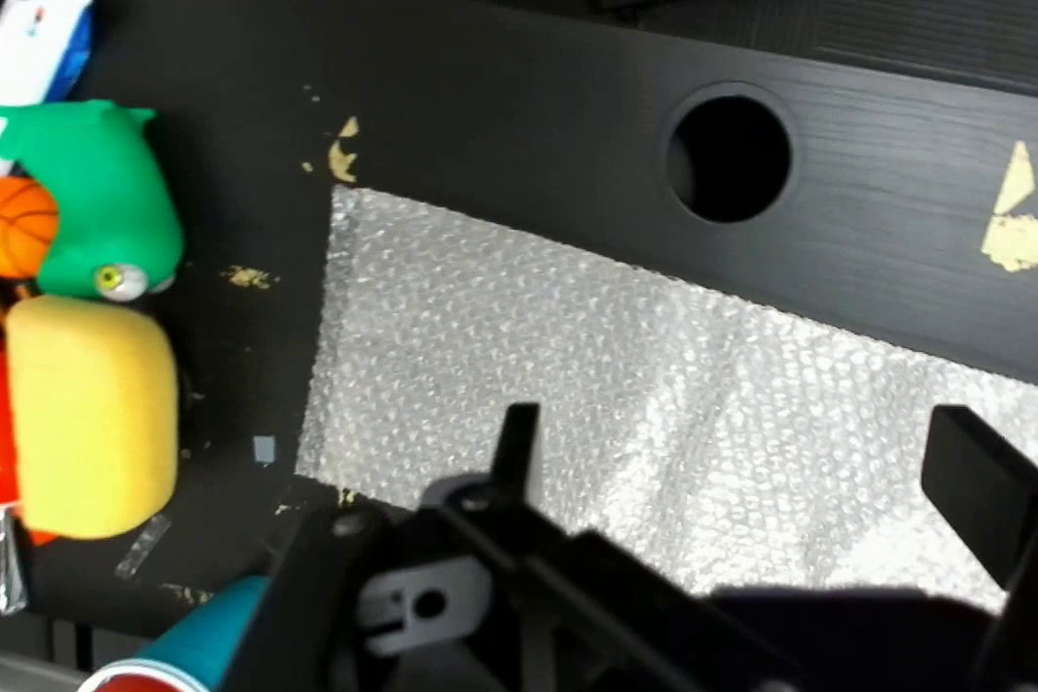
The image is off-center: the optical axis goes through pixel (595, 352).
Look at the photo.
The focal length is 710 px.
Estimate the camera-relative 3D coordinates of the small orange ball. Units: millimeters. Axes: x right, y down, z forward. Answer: (-350, -89, 426)
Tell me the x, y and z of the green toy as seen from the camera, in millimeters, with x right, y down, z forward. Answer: (-304, -122, 416)
